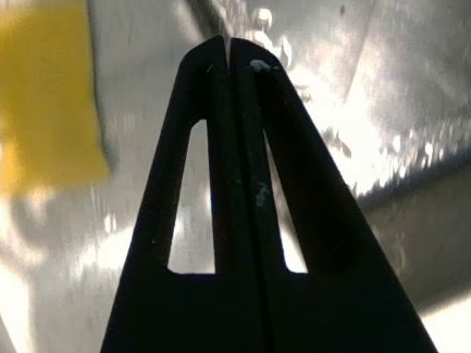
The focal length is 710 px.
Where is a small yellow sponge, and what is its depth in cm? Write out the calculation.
Pixel: (33, 47)
Opposite edges: (25, 5), (58, 188)
Size in pixels = √((58 − 25)² + (188 − 5)²) = 186 px
Real size ≈ 9.4 cm
Distance = focal length × real size ÷ size in pixels = 710 × 9.4 ÷ 186 = 35.9 cm
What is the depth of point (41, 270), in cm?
35.7
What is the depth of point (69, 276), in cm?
35.7
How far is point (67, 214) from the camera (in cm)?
35.7
